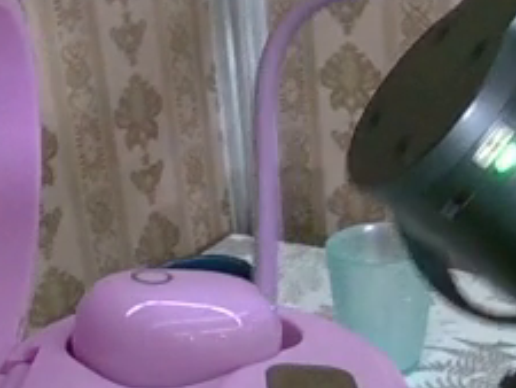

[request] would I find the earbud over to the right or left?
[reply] Left
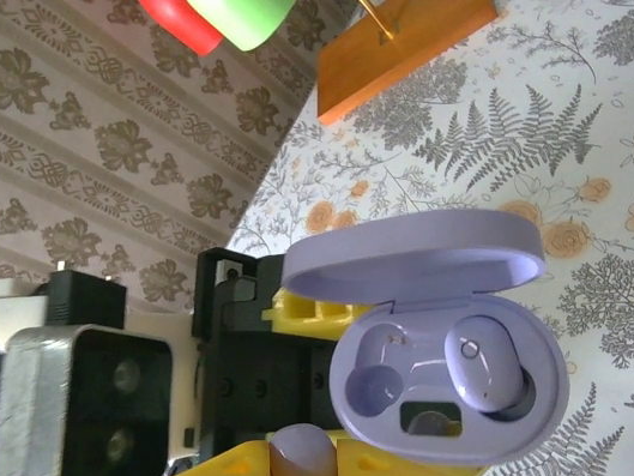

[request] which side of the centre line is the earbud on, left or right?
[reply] Right
